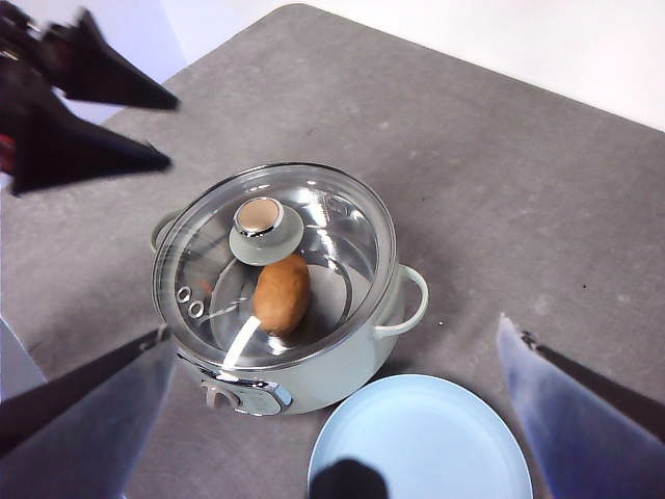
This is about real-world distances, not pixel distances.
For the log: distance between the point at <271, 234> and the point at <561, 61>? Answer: about 0.552 m
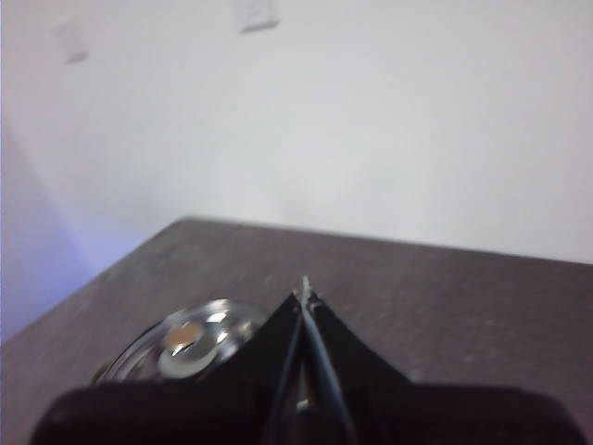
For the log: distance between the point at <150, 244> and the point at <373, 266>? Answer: about 0.589 m
